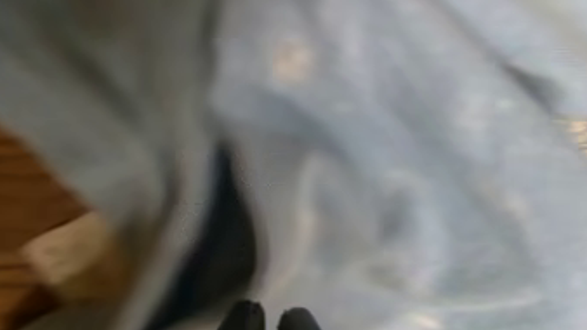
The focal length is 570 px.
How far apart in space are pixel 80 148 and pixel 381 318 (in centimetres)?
9.2

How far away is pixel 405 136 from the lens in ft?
0.471

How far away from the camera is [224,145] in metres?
0.140

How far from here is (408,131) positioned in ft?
0.470

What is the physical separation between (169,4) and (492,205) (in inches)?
3.83

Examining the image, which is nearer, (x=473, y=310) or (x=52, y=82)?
(x=52, y=82)

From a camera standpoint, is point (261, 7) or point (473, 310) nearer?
point (261, 7)

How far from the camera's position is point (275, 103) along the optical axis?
0.137 metres

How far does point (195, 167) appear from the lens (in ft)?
0.463

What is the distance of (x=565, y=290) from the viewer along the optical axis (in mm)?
160

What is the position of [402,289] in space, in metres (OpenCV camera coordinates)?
(0.029, 0.034, 0.157)

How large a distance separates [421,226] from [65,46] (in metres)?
0.101

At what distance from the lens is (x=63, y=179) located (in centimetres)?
14.0

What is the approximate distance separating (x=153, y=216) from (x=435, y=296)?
7.9 cm

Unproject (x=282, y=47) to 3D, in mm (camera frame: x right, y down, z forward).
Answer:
(-3, -28, 133)

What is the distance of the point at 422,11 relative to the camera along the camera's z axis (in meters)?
0.134

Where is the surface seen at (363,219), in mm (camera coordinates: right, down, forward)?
(18, 14, 150)

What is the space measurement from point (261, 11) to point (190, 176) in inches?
1.75

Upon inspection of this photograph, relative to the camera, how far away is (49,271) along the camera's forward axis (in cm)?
14.9
